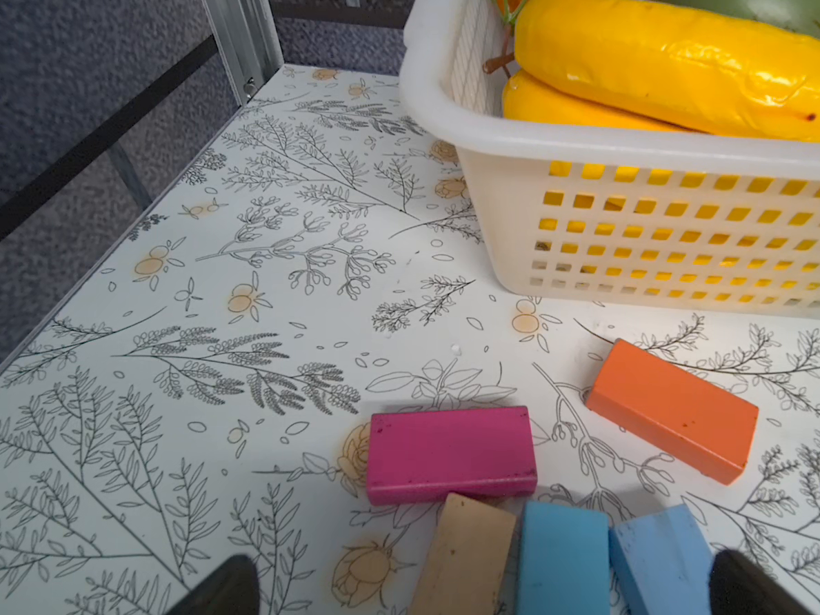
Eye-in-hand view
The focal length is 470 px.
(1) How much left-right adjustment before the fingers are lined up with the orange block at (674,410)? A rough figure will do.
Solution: Looks like 0.08 metres right.
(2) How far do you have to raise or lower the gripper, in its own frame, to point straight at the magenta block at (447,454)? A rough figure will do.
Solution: Move 0.03 metres down.
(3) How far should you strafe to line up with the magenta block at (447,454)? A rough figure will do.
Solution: I'd say 0.01 metres left.
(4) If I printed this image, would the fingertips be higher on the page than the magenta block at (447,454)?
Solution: No.
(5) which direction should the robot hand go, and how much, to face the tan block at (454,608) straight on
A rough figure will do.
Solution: Slide 0.01 metres left and 0.05 metres down.
